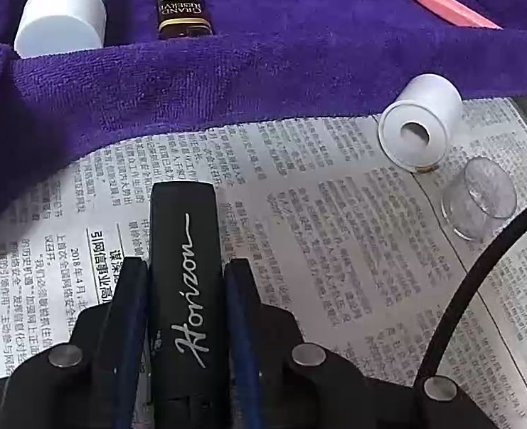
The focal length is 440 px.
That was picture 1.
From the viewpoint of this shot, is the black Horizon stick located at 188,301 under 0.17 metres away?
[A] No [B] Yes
B
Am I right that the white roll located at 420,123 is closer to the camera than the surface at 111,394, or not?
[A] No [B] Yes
A
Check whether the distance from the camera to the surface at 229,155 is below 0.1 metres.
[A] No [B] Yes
A
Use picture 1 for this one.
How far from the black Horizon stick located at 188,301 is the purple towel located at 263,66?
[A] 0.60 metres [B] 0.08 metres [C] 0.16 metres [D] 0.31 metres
B
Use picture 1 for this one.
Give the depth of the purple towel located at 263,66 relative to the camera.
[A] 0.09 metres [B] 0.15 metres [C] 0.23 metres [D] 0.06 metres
B
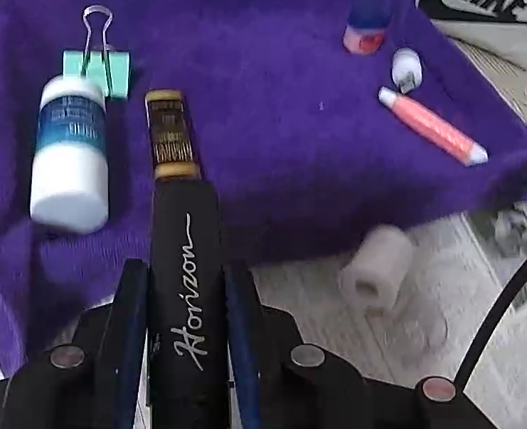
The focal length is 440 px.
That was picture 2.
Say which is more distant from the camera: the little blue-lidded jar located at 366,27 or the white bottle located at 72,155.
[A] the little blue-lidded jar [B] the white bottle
A
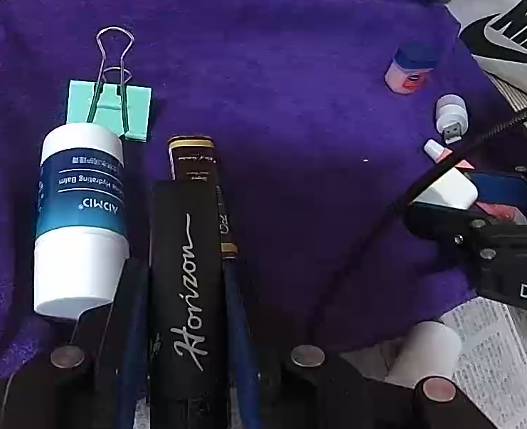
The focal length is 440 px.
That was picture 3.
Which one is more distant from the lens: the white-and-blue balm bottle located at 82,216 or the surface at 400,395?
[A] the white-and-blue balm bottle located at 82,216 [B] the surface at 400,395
A
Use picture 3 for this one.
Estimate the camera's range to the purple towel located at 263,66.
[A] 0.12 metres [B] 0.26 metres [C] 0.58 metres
B
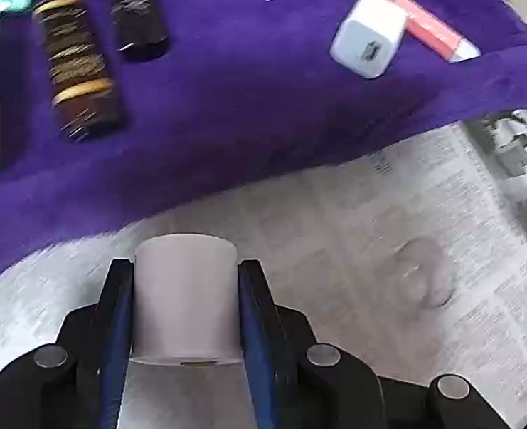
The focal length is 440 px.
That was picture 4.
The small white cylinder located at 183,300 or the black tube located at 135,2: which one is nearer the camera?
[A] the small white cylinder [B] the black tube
A
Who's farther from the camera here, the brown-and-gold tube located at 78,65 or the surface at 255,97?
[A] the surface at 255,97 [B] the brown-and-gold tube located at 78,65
A
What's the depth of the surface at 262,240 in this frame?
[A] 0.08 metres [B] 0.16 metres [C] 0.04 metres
B
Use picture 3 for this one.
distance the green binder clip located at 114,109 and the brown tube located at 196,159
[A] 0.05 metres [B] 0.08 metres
A
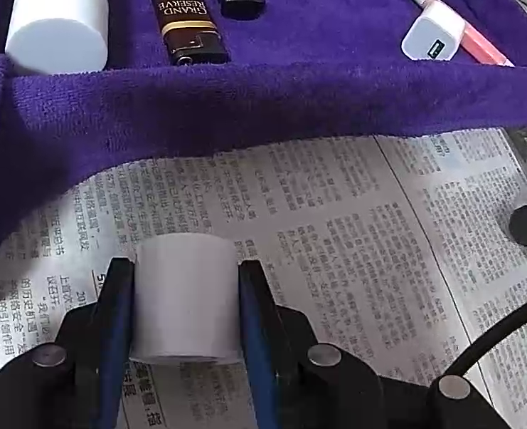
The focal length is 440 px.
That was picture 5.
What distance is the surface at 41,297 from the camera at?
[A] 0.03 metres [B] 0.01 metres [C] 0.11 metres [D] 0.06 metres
C
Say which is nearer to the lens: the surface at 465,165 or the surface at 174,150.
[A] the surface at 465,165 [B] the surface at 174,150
B
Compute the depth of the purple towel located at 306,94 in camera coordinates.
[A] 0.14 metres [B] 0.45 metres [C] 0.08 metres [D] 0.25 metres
A
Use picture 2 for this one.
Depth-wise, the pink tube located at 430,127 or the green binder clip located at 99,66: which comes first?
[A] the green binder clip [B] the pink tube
A
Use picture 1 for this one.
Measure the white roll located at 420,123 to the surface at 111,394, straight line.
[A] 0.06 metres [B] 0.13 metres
B
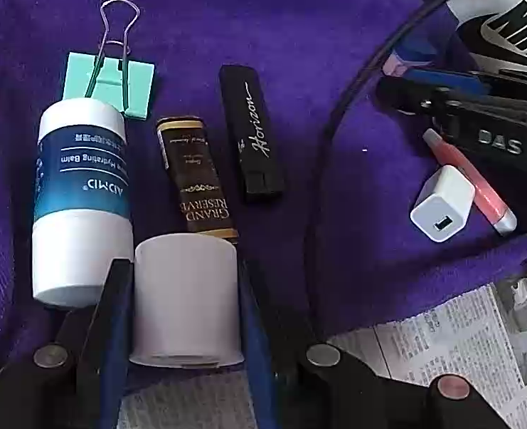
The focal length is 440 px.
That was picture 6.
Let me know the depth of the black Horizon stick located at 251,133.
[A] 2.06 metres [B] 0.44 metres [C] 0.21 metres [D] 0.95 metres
C
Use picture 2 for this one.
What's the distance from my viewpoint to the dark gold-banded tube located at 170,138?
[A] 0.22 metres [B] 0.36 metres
A
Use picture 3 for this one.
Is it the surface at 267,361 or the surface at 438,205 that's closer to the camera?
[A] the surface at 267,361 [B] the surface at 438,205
A
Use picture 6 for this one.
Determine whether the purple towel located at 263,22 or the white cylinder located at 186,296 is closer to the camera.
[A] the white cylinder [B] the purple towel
A
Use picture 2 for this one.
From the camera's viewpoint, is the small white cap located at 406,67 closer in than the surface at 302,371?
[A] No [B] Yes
A
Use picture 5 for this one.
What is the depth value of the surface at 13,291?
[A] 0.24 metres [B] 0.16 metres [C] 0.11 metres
C
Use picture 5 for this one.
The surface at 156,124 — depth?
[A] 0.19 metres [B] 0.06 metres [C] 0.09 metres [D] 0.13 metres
D
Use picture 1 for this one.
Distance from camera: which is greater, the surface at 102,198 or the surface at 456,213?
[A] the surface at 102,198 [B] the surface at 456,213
B
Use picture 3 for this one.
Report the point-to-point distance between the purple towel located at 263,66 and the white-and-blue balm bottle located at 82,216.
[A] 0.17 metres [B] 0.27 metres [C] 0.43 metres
A
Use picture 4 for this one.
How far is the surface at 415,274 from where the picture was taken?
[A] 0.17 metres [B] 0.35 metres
A
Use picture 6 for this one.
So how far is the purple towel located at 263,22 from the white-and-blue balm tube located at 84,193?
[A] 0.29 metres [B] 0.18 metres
B
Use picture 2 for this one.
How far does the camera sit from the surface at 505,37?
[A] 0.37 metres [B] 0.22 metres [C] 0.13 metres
A
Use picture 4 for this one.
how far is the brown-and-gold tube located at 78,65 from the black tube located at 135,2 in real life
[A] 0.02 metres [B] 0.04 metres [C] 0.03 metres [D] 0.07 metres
B
